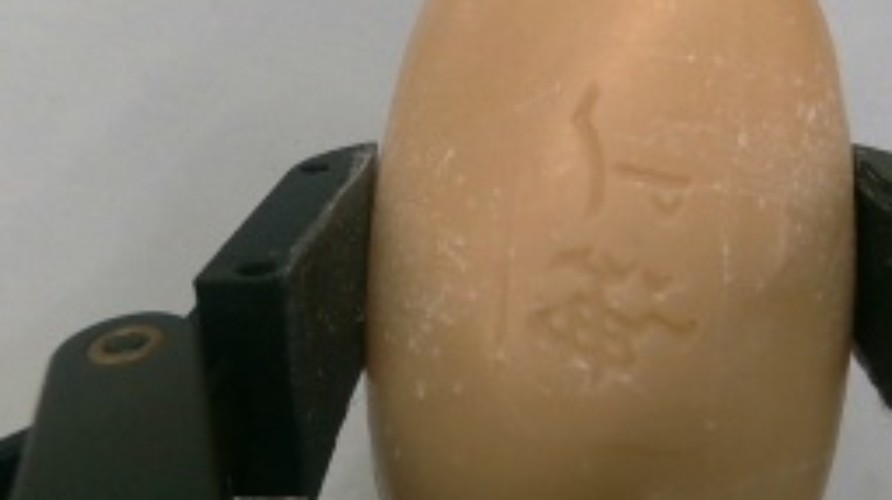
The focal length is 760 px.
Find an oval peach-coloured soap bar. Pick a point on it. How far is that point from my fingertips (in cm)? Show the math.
Where the fingertips would meet: at (590, 184), depth ≈ 10.8 cm
Oval peach-coloured soap bar: at (613, 229), depth ≈ 7.6 cm
Ahead = object depth - fingertip depth = 7.6 - 10.8 = -3.2 cm
Right of the fingertips ≈ 0.1 cm
Down from the fingertips ≈ 0.6 cm
Straight-line distance = √(ahead² + right² + down²) = √((-3.2)² + 0.1² + 0.6²) = 3.3 cm
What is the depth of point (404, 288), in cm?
8.2
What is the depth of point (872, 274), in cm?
9.1
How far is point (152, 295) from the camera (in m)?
0.167
